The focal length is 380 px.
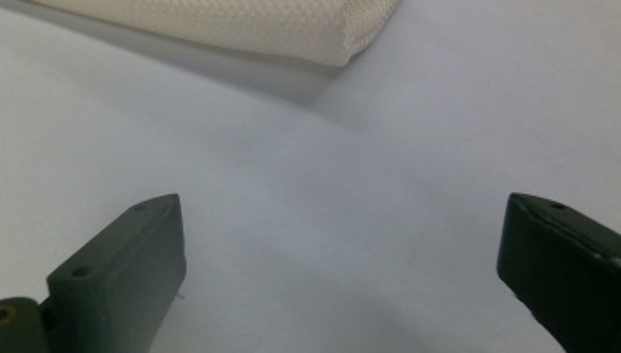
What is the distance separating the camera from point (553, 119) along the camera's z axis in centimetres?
20.0

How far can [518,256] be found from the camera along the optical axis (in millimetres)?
88

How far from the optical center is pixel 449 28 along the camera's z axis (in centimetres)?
23.4

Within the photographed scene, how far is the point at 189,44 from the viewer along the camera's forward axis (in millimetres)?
204

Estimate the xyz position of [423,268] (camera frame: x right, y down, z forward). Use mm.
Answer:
(44, 36, 147)

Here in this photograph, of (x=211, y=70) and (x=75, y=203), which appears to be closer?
(x=75, y=203)

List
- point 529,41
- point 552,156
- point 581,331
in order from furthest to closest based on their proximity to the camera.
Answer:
1. point 529,41
2. point 552,156
3. point 581,331

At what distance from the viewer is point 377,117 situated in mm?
188

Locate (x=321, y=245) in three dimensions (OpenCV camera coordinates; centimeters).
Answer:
(0.4, 2.7, 14.9)

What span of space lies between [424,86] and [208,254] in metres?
0.14

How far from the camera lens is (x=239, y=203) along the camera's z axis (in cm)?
15.6

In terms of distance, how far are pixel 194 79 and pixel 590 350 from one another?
18.3 centimetres

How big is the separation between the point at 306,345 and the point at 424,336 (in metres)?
0.04

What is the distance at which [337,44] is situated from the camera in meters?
0.16

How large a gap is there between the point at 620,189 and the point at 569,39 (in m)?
0.11

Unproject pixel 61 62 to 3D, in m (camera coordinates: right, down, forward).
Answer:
(-0.125, -0.057, 0.189)

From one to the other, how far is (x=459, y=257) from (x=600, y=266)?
8.6cm

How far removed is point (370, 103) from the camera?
0.633 ft

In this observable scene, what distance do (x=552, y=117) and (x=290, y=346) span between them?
177mm

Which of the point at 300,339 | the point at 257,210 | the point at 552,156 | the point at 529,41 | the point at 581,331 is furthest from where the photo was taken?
the point at 529,41

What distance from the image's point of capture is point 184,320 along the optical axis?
0.424 feet

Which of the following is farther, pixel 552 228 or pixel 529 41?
pixel 529 41

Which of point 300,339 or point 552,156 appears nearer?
point 300,339
